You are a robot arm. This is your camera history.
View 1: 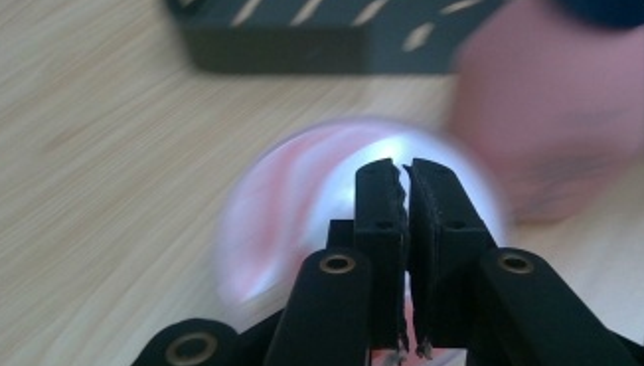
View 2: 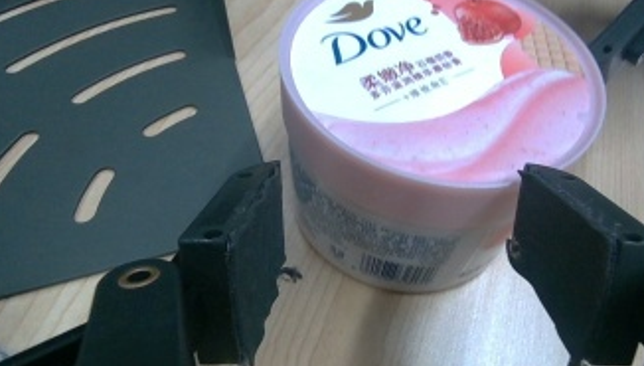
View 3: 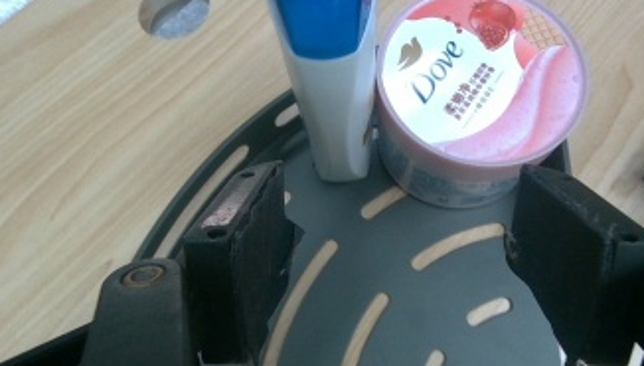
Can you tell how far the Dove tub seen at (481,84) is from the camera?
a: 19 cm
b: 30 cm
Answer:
a
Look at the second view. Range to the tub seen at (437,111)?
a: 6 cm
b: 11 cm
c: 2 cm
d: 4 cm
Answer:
b
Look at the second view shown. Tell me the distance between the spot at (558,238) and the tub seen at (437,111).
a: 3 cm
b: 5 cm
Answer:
b
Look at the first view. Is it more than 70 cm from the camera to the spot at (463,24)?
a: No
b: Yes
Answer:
a
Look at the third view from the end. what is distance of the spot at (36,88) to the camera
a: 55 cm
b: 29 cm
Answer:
b
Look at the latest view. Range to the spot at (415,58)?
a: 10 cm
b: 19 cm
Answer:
b
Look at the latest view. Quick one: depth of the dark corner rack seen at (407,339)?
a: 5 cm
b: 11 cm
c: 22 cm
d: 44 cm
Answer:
c
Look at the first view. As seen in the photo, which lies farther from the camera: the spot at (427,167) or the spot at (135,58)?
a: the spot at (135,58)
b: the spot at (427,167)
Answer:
a
